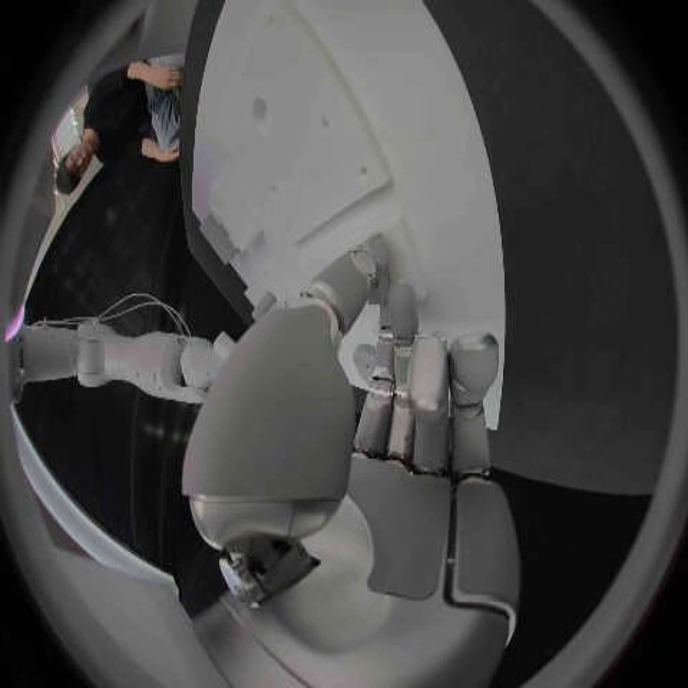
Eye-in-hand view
**Question:** Give me the range from the camera to point (x=506, y=371). Give it in mm. A rough figure will do. Format: JSON
**Answer:** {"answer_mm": 124}

**Question:** Estimate the camera's range to point (x=284, y=275). Give it in mm. A rough figure will do. Format: JSON
**Answer:** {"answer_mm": 218}

**Question:** At what distance from the camera does point (x=419, y=138) appear? Give it in mm. A rough figure will do. Format: JSON
**Answer:** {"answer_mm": 69}

**Question:** In terms of depth, which comes first from the camera: point (x=409, y=188) or point (x=420, y=301)? Format: JSON
**Answer:** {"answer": "point (x=409, y=188)"}

**Question:** In terms of distance to the camera, which is greater: point (x=403, y=264) or point (x=389, y=131)? Format: JSON
**Answer:** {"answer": "point (x=403, y=264)"}

